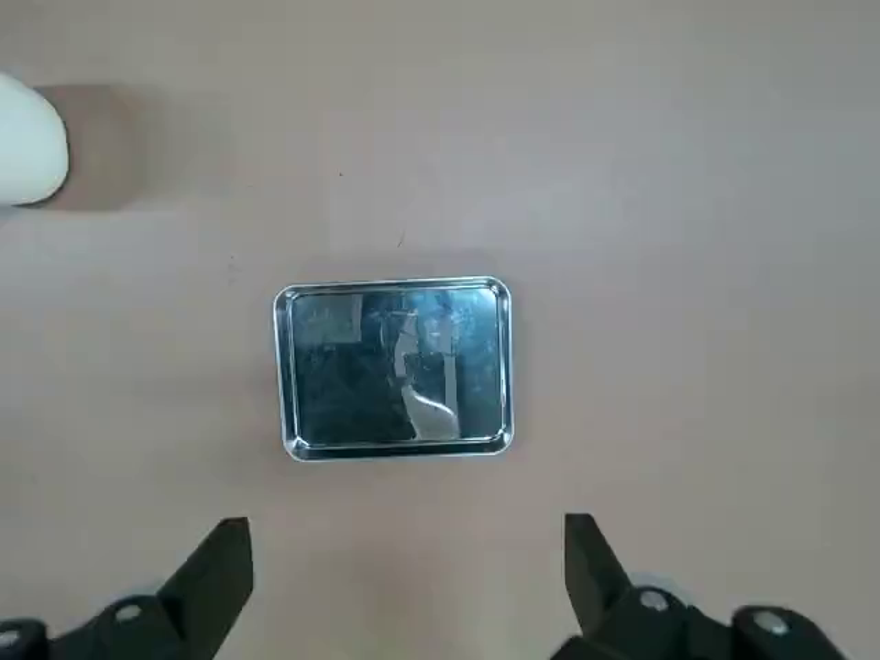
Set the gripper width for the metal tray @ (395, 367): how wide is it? 26.8 cm
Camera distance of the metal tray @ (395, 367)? 61.5 cm
